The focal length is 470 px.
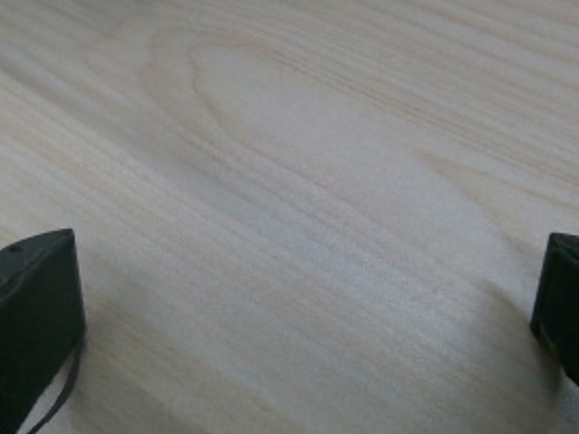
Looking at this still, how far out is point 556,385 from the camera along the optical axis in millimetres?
95

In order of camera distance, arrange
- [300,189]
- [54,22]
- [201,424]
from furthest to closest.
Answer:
[54,22] → [300,189] → [201,424]

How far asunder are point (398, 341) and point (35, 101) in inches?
4.33

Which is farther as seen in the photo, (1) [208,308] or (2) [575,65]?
(2) [575,65]

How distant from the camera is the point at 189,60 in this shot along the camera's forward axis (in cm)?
13.0

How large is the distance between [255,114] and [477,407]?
0.277 ft

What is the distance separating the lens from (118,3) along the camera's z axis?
0.140 m

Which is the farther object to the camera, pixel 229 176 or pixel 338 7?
pixel 338 7

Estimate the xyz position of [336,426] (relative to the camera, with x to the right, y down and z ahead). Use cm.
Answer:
(0.9, 4.0, 8.9)

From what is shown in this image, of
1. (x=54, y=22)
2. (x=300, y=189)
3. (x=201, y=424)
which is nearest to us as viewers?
(x=201, y=424)

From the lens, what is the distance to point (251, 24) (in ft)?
0.451

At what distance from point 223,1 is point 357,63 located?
0.154ft

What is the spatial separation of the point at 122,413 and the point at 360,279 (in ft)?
0.182

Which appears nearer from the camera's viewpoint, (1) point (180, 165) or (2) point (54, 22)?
(1) point (180, 165)

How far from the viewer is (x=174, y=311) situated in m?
0.098

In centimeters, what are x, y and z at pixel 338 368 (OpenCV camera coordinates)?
(1.0, 3.1, 9.4)

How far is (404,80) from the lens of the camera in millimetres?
130

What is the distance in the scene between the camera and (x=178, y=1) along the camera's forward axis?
0.463ft

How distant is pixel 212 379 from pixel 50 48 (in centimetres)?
10.5

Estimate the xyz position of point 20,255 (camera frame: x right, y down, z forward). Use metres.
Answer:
(-0.041, 0.006, 0.068)

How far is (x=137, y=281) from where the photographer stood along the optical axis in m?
0.100

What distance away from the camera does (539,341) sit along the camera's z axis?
99 mm
